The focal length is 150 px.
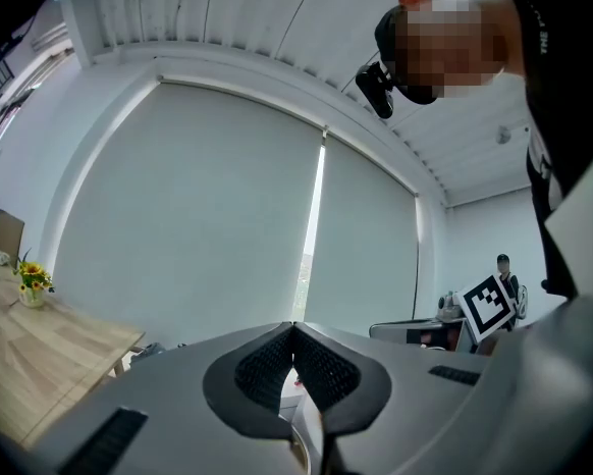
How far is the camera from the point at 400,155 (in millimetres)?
1564

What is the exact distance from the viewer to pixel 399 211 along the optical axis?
169.7 centimetres

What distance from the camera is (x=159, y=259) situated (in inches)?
27.62

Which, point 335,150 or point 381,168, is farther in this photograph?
point 381,168

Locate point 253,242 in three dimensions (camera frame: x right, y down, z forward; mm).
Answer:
(-279, 29, 967)

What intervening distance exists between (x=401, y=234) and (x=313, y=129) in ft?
5.015

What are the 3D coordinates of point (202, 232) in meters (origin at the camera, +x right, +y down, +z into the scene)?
(-0.566, -0.032, 0.837)

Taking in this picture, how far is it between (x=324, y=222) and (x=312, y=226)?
0.108 meters

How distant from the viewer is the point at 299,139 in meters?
1.253

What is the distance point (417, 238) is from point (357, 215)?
1237 mm

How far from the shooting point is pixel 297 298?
41.13 inches

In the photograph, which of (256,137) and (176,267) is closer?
(176,267)

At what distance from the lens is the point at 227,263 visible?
87.8cm

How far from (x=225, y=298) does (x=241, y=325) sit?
21.0cm

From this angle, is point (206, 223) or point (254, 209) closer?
point (206, 223)

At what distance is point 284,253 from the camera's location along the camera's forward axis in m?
1.050

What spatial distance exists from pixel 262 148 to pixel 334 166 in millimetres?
668

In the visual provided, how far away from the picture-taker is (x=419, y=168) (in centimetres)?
165.7

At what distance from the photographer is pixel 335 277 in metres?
1.147

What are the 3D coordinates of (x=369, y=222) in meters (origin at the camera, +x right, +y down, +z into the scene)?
(0.703, -0.147, 1.406)

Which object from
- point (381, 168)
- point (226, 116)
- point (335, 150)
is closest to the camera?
point (226, 116)

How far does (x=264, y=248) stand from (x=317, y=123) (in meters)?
1.316

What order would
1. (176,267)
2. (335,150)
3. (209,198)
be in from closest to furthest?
1. (176,267)
2. (209,198)
3. (335,150)
